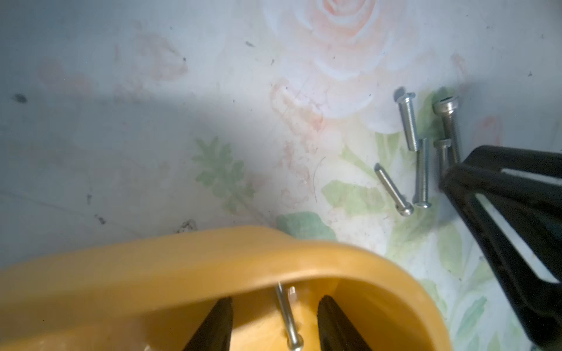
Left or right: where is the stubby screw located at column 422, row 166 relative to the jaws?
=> right
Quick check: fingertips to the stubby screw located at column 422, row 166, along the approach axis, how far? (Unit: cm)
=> around 6.0 cm
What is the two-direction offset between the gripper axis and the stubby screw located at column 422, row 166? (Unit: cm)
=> right: 9.8 cm, up: 4.1 cm
